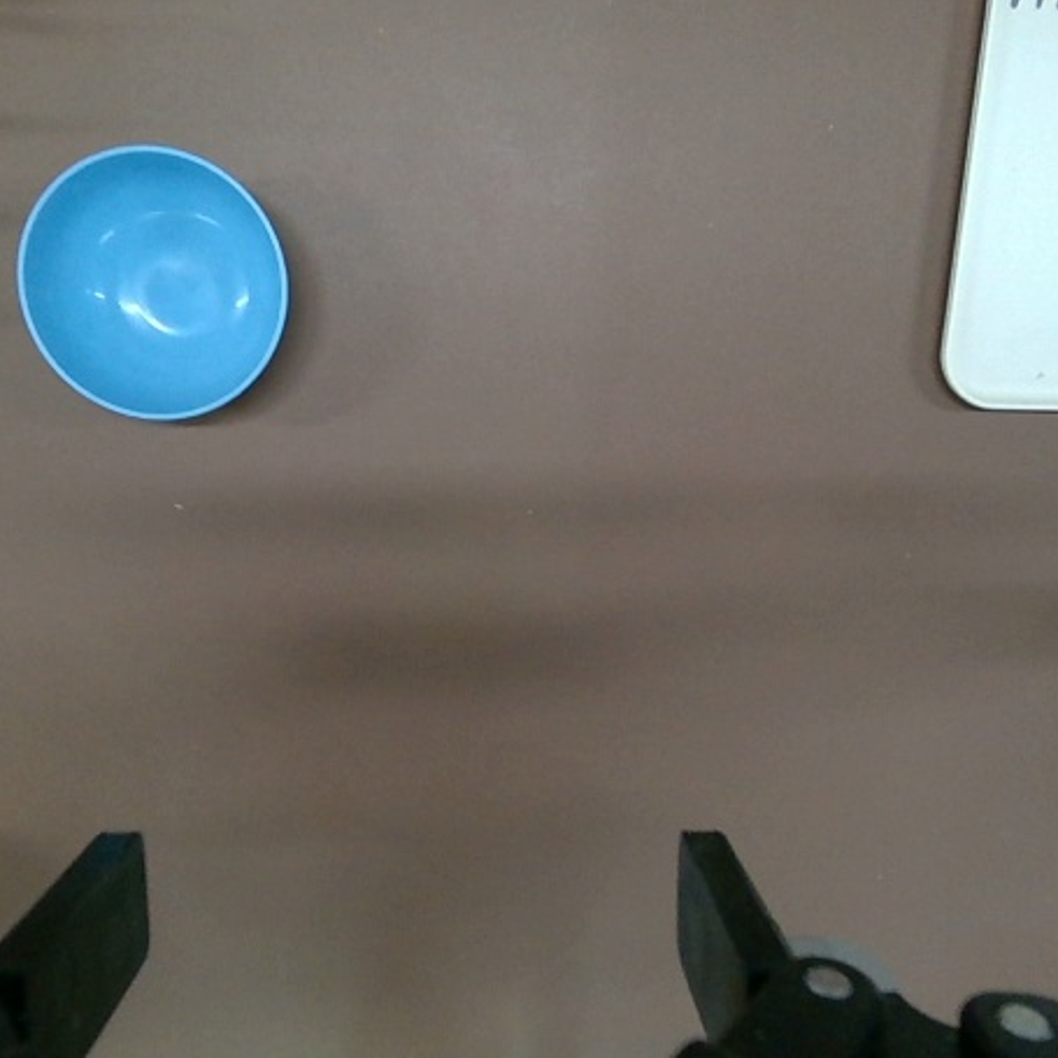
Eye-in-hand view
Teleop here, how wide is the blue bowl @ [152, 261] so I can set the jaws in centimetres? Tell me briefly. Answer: It's about 13.3 centimetres across.
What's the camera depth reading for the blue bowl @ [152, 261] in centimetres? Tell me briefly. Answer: It's roughly 48.7 centimetres from the lens.
